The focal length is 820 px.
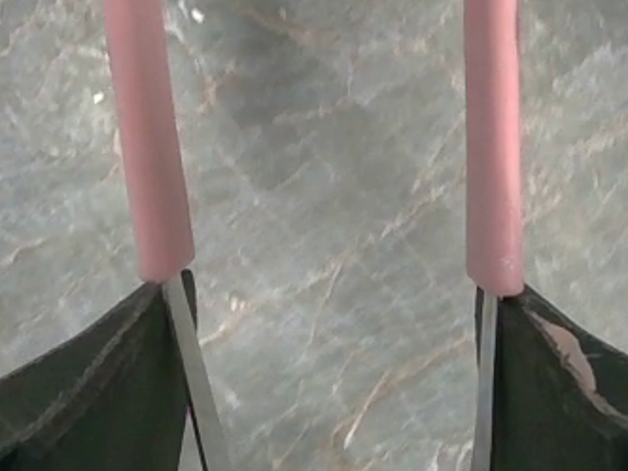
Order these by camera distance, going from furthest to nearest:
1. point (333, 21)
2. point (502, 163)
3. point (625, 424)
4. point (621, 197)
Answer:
point (621, 197) > point (333, 21) > point (502, 163) > point (625, 424)

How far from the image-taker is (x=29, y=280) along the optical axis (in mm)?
254

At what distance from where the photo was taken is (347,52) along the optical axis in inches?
9.05

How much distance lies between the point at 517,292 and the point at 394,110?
12.0 centimetres

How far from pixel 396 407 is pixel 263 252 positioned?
0.073 m

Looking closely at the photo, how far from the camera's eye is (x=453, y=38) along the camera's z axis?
0.753ft

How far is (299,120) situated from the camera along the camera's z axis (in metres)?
0.237

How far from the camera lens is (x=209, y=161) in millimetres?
241

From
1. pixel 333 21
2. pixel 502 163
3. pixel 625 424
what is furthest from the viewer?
pixel 333 21

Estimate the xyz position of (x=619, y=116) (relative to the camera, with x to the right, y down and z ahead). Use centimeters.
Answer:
(9.2, -3.6, 24.2)

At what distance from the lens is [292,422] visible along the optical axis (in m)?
0.280

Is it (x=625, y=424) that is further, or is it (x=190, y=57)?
(x=190, y=57)

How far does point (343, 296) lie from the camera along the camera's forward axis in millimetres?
261

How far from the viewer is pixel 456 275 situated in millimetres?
261

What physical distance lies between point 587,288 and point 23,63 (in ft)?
0.608

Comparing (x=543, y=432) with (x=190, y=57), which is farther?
(x=190, y=57)

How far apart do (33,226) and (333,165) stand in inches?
3.59

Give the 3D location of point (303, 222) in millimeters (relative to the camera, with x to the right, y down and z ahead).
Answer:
(-3, -4, 250)

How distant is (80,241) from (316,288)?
0.241ft

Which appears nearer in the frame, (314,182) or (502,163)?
(502,163)

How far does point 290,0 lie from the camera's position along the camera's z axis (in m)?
0.223

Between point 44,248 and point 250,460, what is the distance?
0.329 feet

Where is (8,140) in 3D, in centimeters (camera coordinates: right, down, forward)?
(-8.7, -2.7, 23.5)
